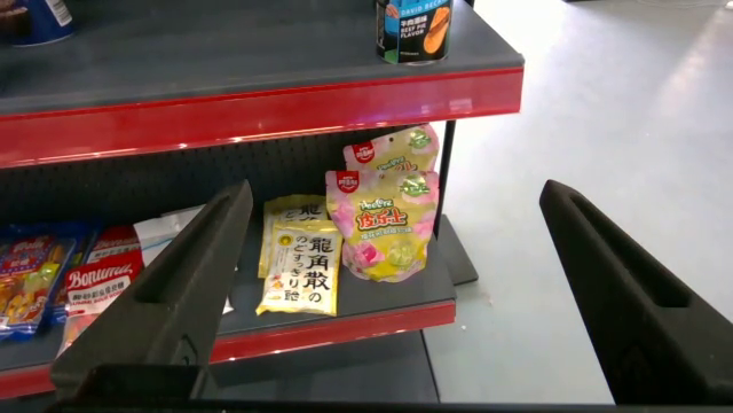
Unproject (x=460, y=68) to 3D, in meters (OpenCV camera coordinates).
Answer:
(0.082, -0.124, 0.331)

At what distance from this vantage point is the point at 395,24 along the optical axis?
308 mm

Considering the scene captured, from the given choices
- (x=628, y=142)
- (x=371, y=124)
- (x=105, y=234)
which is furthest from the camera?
(x=628, y=142)

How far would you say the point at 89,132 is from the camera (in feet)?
0.998

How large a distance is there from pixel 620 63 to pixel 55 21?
100.68 inches

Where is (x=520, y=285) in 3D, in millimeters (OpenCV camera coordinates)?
(512, 253, 1269)

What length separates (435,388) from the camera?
3.099 ft

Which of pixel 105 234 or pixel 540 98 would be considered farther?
pixel 540 98

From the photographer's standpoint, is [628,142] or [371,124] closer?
[371,124]

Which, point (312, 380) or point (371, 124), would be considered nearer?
point (371, 124)

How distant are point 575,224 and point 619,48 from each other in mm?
2737

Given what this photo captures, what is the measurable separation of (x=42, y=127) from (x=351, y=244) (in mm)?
423

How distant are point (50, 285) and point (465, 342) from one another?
3.307ft

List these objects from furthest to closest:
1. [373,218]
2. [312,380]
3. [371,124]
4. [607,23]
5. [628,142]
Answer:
[607,23] > [628,142] > [312,380] > [373,218] > [371,124]

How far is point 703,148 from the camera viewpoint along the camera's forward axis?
5.607ft

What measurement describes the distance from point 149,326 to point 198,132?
275 mm

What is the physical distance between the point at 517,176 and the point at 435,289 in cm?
110.7

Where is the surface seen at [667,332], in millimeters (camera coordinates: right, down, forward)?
(57, 23, 73)

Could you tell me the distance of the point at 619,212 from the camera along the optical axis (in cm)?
147.7

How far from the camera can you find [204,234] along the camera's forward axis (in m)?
0.100

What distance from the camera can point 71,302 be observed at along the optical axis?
617mm

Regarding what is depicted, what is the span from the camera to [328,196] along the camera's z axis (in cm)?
59.3

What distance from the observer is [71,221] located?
742mm
